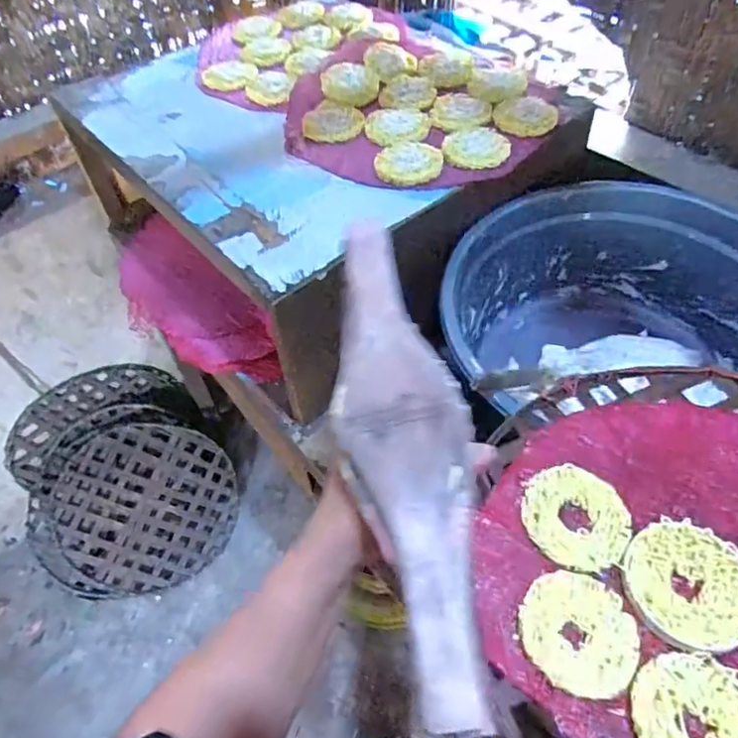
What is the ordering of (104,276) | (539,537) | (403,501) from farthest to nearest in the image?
(104,276) > (539,537) > (403,501)

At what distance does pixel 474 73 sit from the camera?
32.39 inches

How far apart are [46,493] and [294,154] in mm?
1047

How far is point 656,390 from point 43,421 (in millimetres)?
1278

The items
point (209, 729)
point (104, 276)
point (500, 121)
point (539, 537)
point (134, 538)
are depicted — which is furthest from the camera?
point (134, 538)

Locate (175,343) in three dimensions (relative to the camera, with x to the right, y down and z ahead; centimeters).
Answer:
(-30.4, -4.0, 90.1)

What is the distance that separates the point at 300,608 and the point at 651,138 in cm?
95.4

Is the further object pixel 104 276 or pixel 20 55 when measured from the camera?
pixel 104 276

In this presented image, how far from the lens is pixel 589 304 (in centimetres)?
84.8

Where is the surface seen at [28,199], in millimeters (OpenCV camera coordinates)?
(-594, -295, 1000)

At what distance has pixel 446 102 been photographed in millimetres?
766

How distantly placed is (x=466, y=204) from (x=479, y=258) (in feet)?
0.26

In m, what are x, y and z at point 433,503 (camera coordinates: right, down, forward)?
(0.031, 0.064, 0.274)

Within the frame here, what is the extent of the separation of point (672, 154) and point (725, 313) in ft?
1.08

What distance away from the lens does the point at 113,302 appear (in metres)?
1.23

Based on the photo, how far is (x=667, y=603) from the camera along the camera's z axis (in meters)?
0.40

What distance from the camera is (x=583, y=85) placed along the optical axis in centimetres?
104.3

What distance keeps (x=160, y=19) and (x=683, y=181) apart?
975 millimetres

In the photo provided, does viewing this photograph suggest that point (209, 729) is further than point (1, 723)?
No

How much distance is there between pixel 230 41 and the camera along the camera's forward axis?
3.076ft

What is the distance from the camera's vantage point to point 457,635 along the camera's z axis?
0.25 metres

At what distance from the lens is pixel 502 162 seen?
68.8cm
